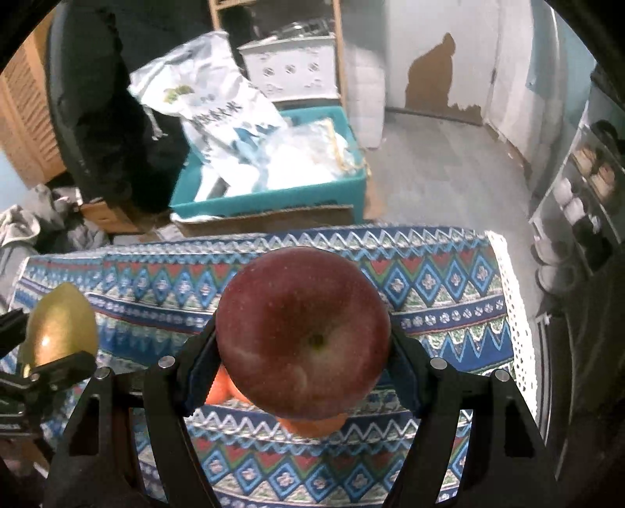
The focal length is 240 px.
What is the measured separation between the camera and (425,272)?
0.779 feet

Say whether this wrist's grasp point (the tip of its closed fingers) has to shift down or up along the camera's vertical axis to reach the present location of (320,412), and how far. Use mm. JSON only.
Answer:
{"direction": "down", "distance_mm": 23}

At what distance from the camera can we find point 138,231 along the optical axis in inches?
31.97

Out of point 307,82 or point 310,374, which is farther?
point 307,82

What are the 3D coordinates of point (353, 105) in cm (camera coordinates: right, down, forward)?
(20.0, -57.8, 80.4)

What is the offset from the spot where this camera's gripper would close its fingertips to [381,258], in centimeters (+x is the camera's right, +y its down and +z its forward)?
(8.5, -3.0, 12.4)

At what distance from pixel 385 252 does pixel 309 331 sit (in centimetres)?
19.8

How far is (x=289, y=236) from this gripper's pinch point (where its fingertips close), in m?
0.158

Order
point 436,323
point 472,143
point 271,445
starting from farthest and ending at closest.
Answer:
point 472,143 > point 436,323 > point 271,445

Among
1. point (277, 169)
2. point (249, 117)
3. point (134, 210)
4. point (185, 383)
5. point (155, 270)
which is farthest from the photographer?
point (134, 210)

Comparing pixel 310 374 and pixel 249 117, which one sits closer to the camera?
pixel 310 374

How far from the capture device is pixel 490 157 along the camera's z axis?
0.908 m

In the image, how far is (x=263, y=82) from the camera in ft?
1.539

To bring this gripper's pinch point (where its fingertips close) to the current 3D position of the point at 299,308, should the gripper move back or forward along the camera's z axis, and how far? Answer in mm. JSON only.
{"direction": "back", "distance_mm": 48}

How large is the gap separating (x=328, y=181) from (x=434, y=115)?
1.306 metres

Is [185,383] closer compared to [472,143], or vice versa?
[185,383]

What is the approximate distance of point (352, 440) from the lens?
17.1 centimetres

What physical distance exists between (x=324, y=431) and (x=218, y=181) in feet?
1.507

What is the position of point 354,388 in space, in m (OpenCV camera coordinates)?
(0.019, 0.049, 0.077)

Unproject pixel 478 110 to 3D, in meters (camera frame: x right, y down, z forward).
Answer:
(1.115, -0.902, 1.018)

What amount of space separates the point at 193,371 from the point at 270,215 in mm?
351

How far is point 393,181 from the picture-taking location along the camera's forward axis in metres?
0.860

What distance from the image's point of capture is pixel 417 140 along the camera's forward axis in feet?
3.309

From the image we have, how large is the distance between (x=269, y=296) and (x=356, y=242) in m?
0.195

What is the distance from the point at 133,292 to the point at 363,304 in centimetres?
31.7

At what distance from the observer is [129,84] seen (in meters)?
0.314

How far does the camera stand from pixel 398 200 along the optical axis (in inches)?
31.74
